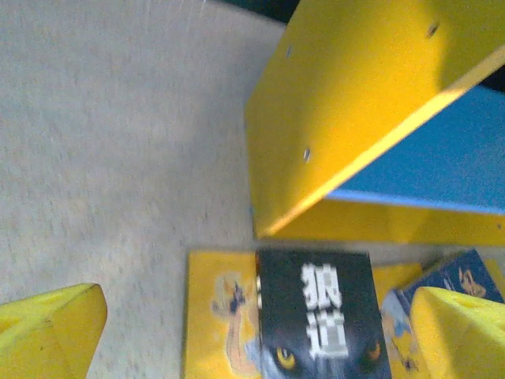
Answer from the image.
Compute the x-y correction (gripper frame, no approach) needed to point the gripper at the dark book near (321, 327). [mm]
68 millimetres to the right, 202 millimetres down
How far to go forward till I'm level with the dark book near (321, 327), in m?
0.154 metres
